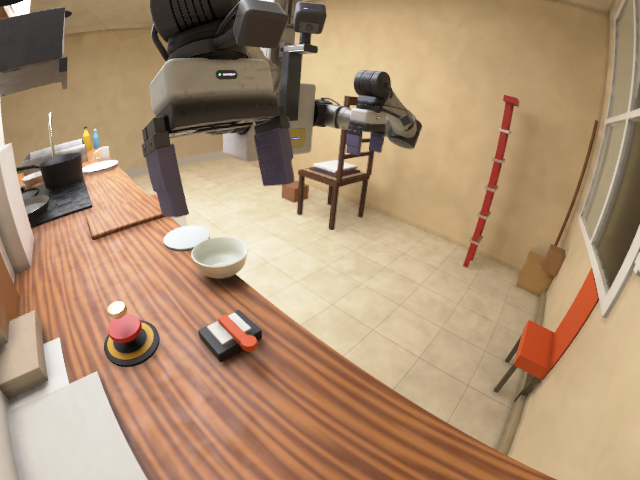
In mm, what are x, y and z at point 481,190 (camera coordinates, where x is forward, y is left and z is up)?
(2510, -1558, 478)

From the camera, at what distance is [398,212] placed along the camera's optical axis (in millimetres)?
3254

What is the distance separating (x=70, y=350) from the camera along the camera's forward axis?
375mm

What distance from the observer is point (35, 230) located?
28.27 inches

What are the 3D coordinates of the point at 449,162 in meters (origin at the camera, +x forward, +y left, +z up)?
(2.652, -1.286, 0.770)

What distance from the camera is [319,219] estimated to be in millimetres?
3123

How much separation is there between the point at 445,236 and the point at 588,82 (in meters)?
2.152

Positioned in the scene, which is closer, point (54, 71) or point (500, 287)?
point (54, 71)

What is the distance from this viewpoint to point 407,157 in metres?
2.956

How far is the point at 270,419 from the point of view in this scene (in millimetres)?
352

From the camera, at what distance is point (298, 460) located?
0.987ft

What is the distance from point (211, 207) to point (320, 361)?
10.088 feet

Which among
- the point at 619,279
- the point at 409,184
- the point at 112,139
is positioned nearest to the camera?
the point at 619,279

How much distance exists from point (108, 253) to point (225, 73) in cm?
71.4

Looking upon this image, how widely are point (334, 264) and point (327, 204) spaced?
1315mm

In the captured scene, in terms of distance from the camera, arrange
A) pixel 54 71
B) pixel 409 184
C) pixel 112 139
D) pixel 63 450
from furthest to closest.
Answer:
1. pixel 112 139
2. pixel 409 184
3. pixel 54 71
4. pixel 63 450

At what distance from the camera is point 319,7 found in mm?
661

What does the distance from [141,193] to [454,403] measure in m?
1.802

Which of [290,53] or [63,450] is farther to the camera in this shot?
[290,53]

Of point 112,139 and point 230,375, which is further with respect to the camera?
point 112,139

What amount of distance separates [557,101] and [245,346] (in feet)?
9.323

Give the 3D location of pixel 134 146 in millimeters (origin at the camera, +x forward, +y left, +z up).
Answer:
(4485, 3430, 1729)

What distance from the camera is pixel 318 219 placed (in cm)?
312.1
